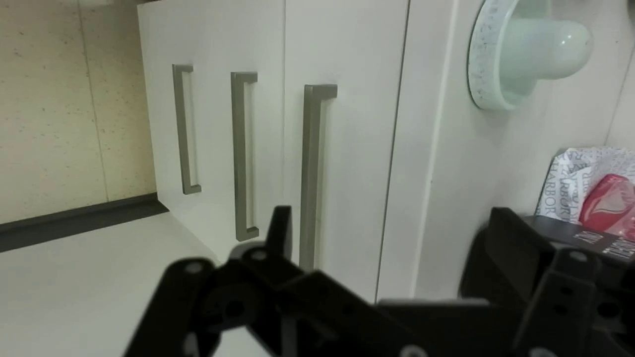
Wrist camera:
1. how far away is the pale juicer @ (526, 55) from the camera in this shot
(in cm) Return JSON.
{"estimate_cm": 26.9}
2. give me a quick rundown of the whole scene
The view is turned sideways, showing a white cabinet with three bar-handled fronts and a speckled floor beyond it. On the white top there's a pale green juicer-like piece, plus a dark container holding printed paper and something red. Black gripper parts fill the bottom edge of the frame.
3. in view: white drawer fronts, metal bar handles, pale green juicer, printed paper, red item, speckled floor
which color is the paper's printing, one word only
Black
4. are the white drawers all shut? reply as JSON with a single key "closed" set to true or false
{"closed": true}
